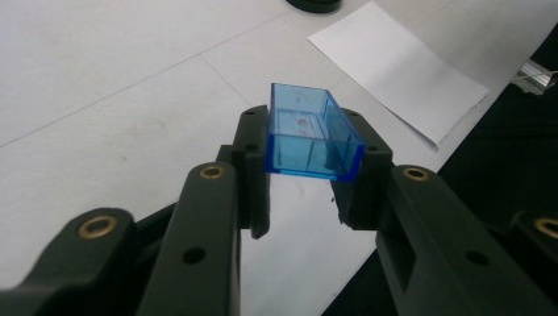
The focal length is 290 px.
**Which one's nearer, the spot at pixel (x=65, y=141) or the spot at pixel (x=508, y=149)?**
The spot at pixel (x=65, y=141).

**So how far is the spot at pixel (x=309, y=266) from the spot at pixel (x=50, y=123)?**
Roughly 7.5 in.

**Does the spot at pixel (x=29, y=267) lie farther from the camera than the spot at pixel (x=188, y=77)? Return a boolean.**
False

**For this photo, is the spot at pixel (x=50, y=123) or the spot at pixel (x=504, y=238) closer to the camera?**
The spot at pixel (x=504, y=238).

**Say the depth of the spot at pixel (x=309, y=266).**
Roughly 6.8 in.

